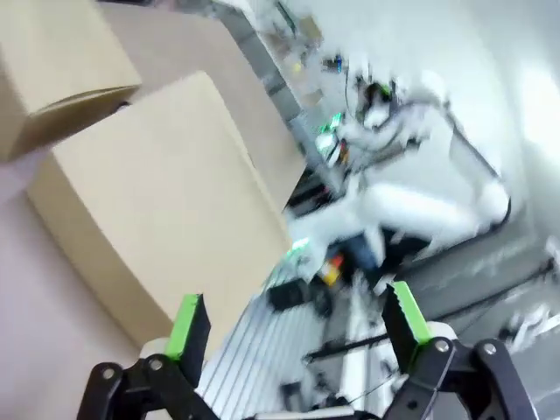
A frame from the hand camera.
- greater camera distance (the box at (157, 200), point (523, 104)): point (523, 104)
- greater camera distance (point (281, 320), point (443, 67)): point (443, 67)
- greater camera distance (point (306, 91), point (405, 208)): point (306, 91)
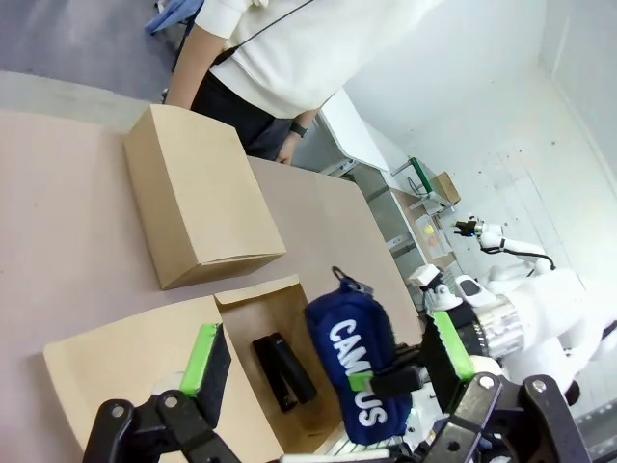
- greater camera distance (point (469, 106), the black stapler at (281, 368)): point (469, 106)
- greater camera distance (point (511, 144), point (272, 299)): point (511, 144)
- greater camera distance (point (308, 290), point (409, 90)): point (409, 90)
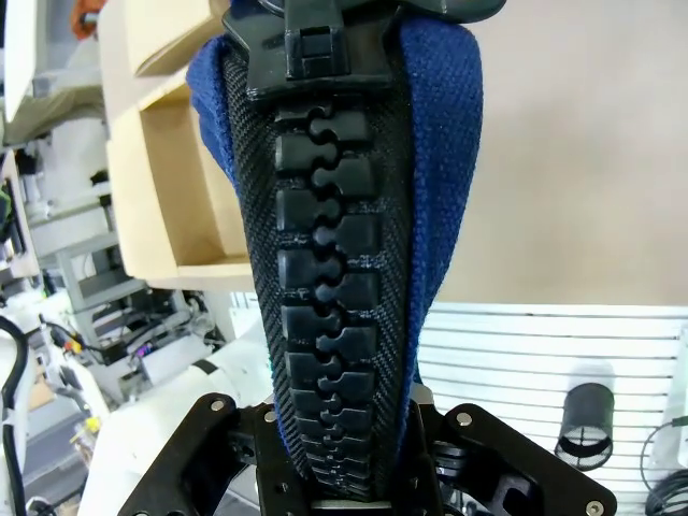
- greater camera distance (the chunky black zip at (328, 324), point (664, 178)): point (664, 178)
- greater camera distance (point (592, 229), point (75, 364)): point (75, 364)
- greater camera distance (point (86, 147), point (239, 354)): point (86, 147)
